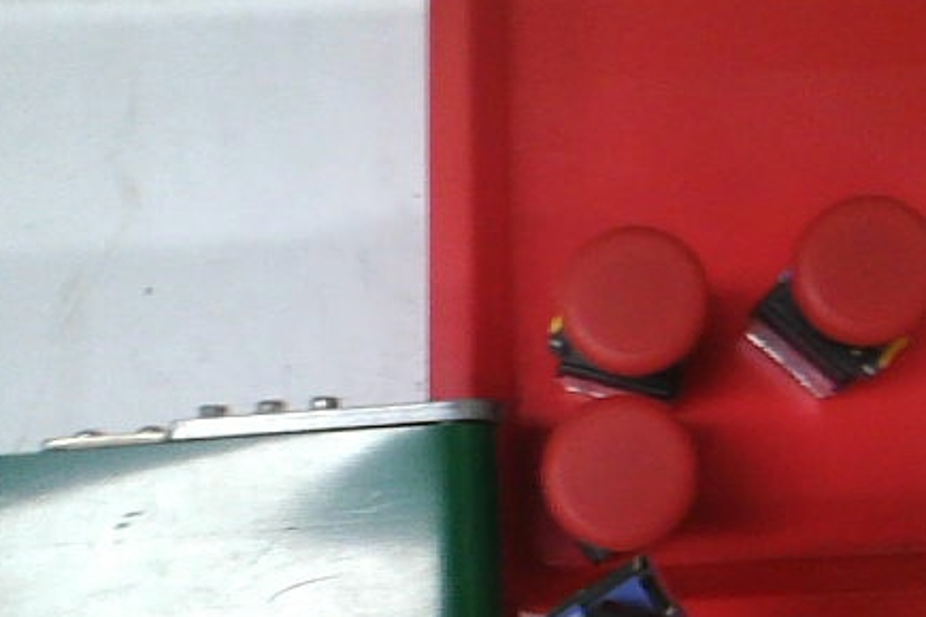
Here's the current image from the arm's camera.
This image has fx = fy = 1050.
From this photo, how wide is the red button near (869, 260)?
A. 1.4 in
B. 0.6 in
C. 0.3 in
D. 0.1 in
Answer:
A.
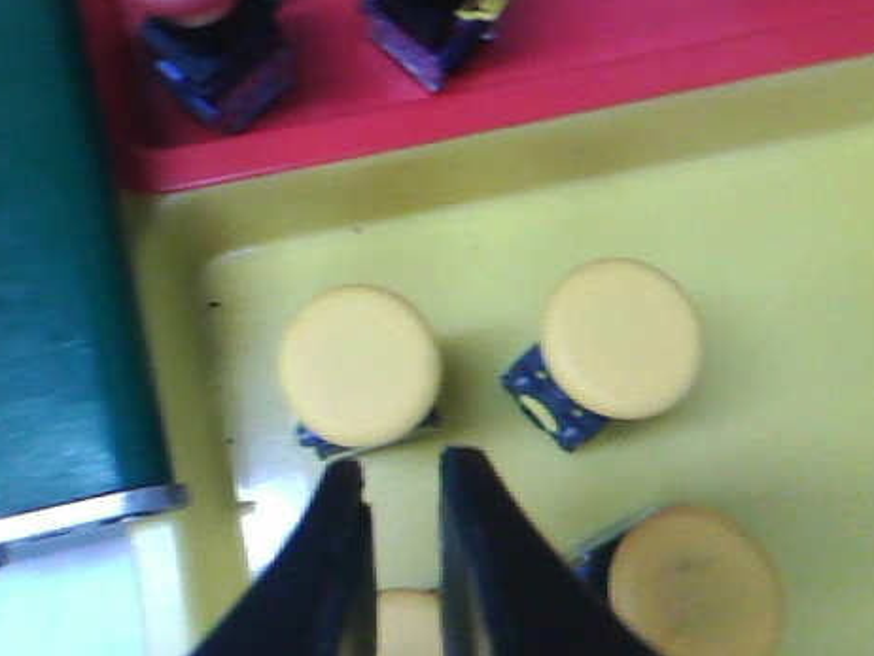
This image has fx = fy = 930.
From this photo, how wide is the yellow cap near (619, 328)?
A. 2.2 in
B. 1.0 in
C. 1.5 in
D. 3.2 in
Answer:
C.
